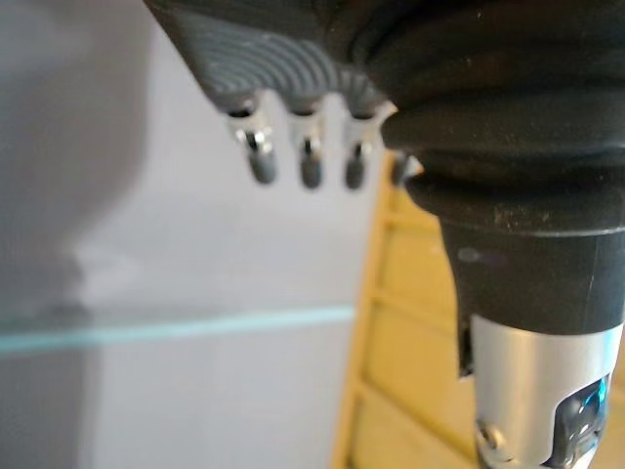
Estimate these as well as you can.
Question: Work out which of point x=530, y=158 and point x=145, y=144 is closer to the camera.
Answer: Point x=530, y=158

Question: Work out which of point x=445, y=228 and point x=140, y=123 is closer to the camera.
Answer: Point x=445, y=228

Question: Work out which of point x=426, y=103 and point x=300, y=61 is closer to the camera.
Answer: Point x=426, y=103

